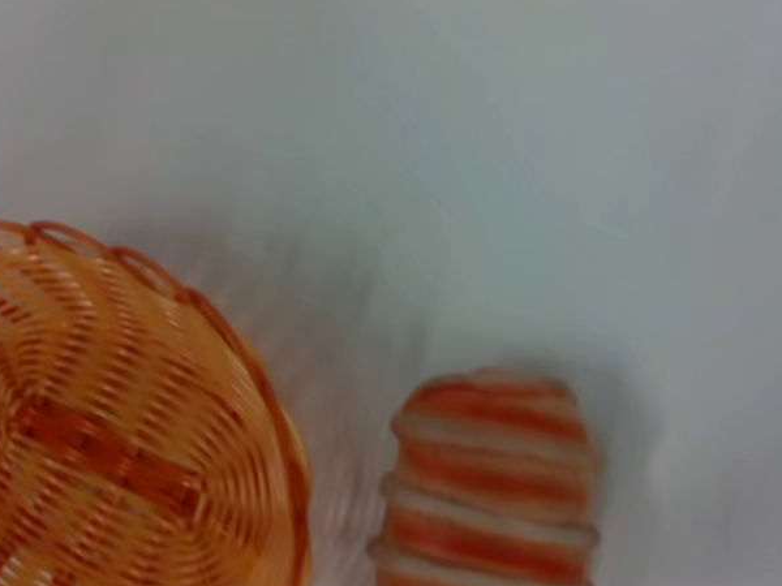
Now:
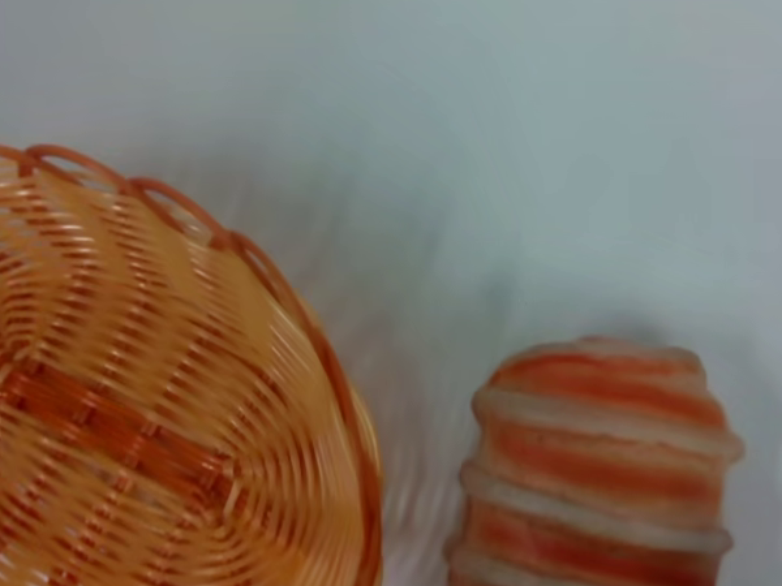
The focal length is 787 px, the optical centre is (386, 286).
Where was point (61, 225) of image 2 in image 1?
[62, 284]
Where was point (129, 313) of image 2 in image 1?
[118, 355]
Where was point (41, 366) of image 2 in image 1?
[46, 400]
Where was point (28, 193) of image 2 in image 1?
[33, 258]
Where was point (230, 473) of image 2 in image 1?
[198, 487]
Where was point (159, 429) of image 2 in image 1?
[141, 451]
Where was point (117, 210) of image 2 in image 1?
[104, 271]
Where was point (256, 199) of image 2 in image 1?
[223, 257]
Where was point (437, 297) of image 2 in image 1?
[370, 336]
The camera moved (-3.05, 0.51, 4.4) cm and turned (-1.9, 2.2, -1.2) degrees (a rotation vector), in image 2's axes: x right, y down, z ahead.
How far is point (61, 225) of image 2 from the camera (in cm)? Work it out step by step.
In image 1: (62, 284)
Lens distortion: small
With the camera's turn undone = (62, 284) rotated by (1.9, -2.2, 1.2) degrees = (26, 250)
Parallax in x = 26 - 61 = -35 px
Pixels from centre = 26 - 386 = -360 px
Depth = (focal length * move right - pixels from centre * move ahead) / parallax = (787 * (-3.05) - (-360) * 4.4) / (-35) = (-2400.35 - (-1584)) / (-35) = -816.35 / (-35) = 23.3 cm
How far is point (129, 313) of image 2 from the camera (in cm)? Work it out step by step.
In image 1: (118, 355)
Lens distortion: small
With the camera's turn undone = (118, 355) rotated by (1.9, -2.2, 1.2) degrees = (83, 324)
Parallax in x = 83 - 129 = -46 px
Pixels from centre = 83 - 386 = -303 px
Depth = (focal length * move right - pixels from centre * move ahead) / parallax = (787 * (-3.05) - (-303) * 4.4) / (-46) = (-2400.35 - (-1333.2)) / (-46) = -1067.15 / (-46) = 23.2 cm
